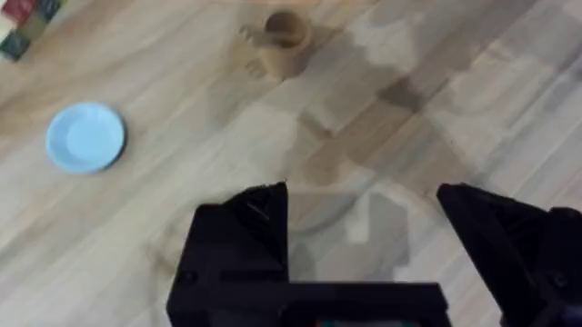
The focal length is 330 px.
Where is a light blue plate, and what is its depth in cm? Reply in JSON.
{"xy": [85, 136], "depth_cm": 36.1}
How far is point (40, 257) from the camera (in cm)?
33.7
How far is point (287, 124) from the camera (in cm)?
38.3
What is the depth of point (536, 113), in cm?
40.8
